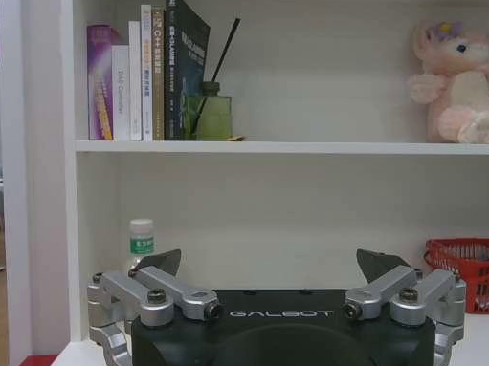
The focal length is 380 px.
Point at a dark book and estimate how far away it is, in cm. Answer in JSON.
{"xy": [188, 32], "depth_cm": 72.0}
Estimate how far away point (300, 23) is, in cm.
85.6
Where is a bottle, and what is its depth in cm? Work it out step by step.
Position in the image: (141, 227)
Endpoints: (129, 244), (153, 247)
Size in the image = sqrt((153 - 129)**2 + (247 - 244)**2) = 24 px
Physical size ~ 4.1 cm
Depth = focal length * physical size / size in the image = 380 * 4.1 / 24 = 64.9 cm
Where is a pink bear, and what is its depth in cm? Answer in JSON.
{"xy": [462, 91], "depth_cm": 76.9}
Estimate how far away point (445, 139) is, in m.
0.747
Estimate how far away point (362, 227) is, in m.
0.901
